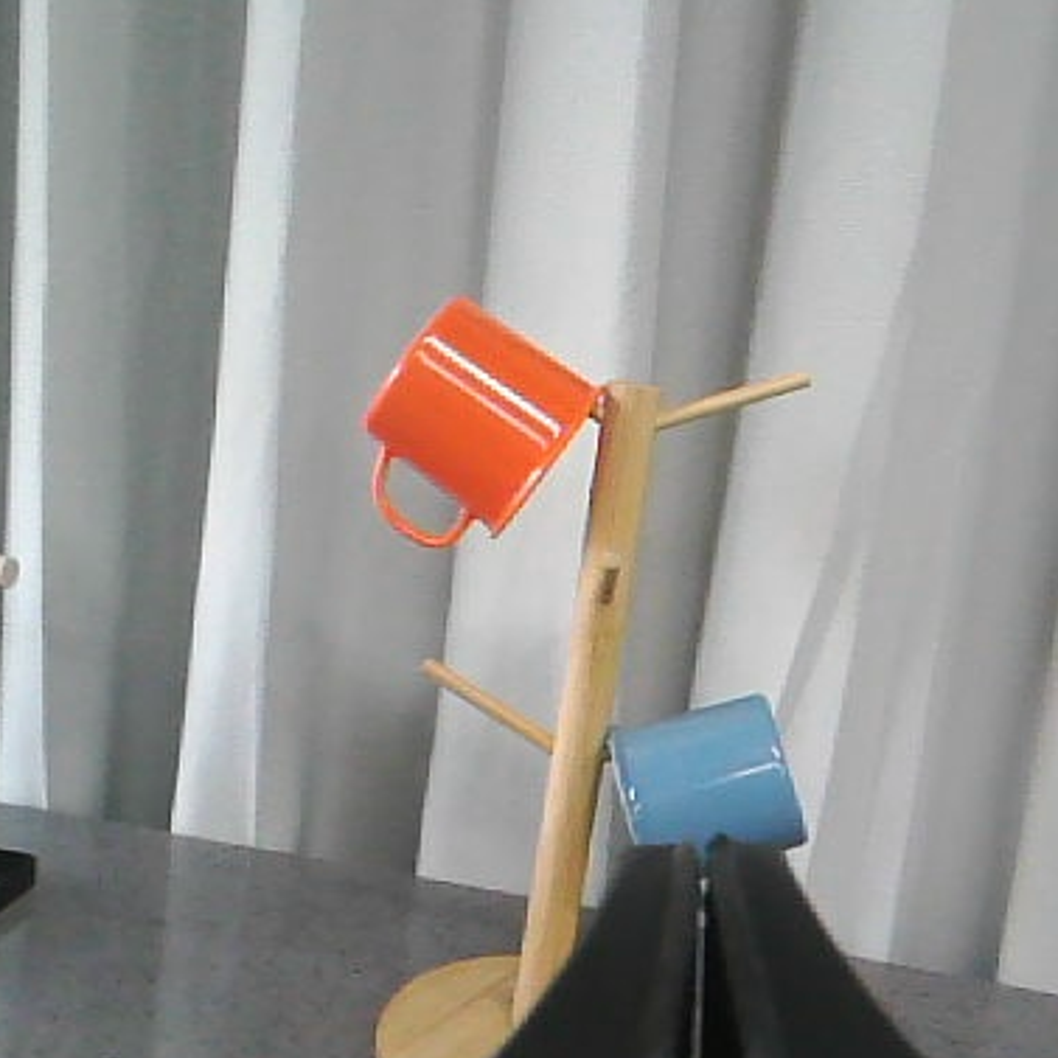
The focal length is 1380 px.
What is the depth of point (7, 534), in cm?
72.5
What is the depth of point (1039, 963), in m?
0.73
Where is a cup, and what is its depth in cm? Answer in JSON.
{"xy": [475, 405], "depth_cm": 51.9}
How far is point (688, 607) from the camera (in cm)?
74.3
